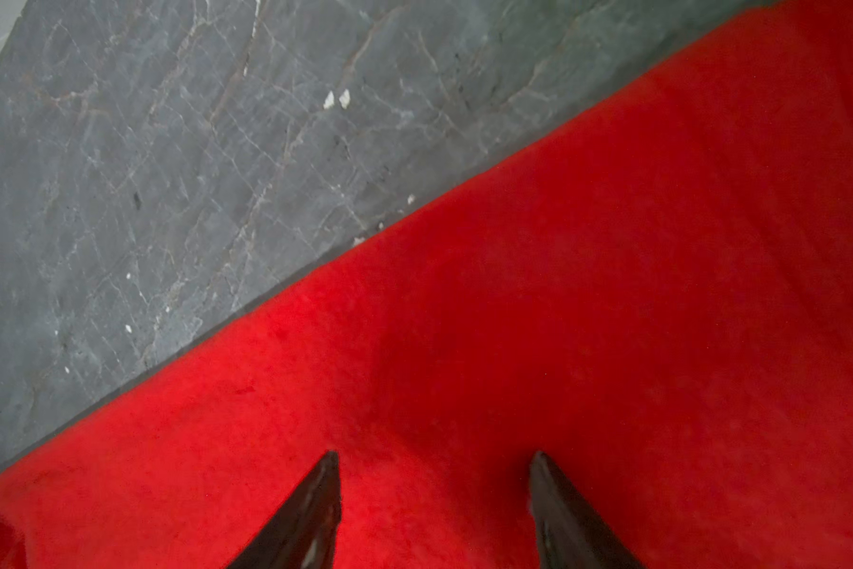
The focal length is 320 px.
<question>Determine whether the red cloth seen at [644, 306] is within 1.2 inches of the end-effector fingertips.</question>
<answer>nope</answer>
